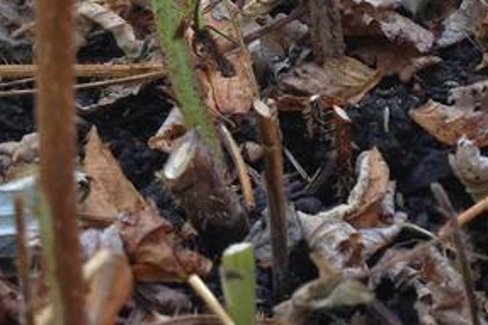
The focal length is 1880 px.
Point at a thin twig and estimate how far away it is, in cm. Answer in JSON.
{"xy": [480, 322], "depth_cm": 49.9}
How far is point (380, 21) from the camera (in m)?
0.659
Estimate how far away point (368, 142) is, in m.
0.617
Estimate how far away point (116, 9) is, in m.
0.700
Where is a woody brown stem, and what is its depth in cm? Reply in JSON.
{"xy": [274, 189], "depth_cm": 53.3}
